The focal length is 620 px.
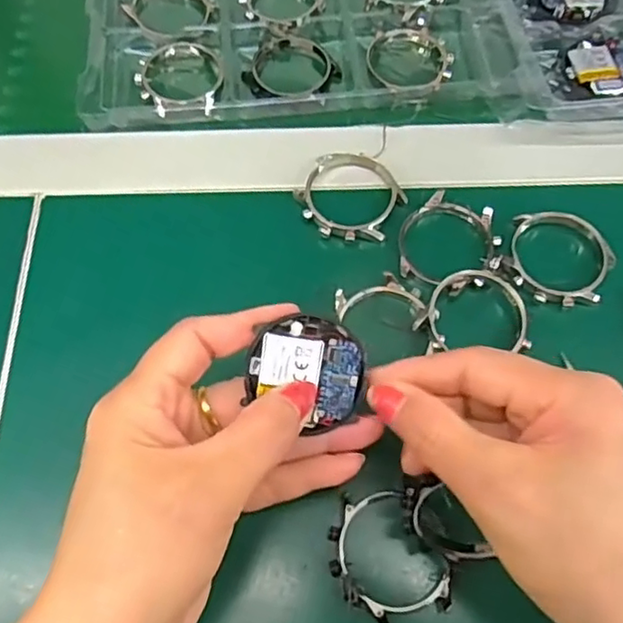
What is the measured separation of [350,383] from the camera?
222mm

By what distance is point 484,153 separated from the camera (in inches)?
13.20

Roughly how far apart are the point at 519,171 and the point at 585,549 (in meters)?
0.215

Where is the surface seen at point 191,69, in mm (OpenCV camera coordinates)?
(-72, -146, 376)

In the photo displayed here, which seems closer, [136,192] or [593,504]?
[593,504]

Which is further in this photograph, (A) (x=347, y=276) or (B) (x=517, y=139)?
(B) (x=517, y=139)

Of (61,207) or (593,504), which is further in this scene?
(61,207)

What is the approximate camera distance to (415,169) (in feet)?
1.074

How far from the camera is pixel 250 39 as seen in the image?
0.382m

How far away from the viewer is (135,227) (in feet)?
1.053

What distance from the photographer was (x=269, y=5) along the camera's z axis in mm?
396

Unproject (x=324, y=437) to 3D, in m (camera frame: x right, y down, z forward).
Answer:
(0.005, 0.046, 0.227)

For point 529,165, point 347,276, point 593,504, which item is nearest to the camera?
point 593,504

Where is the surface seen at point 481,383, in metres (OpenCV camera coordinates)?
(0.057, 0.024, 0.208)

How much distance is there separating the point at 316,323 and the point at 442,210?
0.419 ft

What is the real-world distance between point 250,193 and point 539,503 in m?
0.214

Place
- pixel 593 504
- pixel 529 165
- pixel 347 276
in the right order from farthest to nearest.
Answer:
pixel 529 165 → pixel 347 276 → pixel 593 504

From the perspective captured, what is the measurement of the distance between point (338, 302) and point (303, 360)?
0.076m

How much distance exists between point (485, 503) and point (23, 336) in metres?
0.221

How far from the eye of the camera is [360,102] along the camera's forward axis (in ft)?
1.163

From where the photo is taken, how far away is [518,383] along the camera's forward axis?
200 mm

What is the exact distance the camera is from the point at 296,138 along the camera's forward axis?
1.112ft

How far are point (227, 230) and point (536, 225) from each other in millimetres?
157
